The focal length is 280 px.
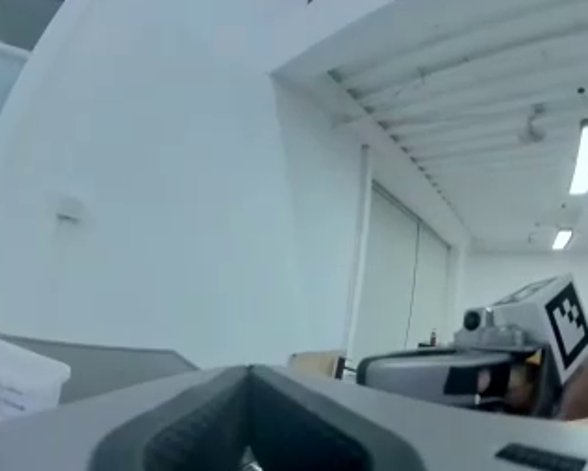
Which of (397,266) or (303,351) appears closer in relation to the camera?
(303,351)

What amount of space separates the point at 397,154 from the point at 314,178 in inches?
50.82

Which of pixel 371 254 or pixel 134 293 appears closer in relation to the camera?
pixel 134 293

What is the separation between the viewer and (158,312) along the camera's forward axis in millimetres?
1078

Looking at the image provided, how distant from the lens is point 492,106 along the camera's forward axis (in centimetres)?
187.6

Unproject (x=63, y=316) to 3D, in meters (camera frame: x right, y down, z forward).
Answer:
(-0.838, 0.311, 0.800)

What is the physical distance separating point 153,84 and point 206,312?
3.614 feet

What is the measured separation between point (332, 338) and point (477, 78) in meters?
2.08

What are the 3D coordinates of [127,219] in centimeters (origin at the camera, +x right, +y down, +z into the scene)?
(-66.8, -6.3, 99.4)

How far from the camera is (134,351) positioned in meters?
0.65

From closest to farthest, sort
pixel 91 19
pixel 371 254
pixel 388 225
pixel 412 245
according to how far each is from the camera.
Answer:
pixel 91 19, pixel 371 254, pixel 388 225, pixel 412 245

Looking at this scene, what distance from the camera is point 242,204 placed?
141.8cm

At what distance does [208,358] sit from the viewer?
124.6 cm

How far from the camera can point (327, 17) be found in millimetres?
1338

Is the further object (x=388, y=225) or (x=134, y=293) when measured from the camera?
(x=388, y=225)

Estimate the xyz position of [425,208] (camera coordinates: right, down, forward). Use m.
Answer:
(1.749, -0.347, 3.626)

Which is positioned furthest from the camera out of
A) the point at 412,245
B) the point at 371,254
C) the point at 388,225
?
the point at 412,245

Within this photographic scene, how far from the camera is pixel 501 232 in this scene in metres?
4.56

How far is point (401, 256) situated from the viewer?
3.23m

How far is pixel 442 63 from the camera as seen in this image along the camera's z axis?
63.39 inches

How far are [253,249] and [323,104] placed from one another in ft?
4.11

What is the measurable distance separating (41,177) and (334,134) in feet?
6.20

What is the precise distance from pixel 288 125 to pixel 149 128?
0.90m
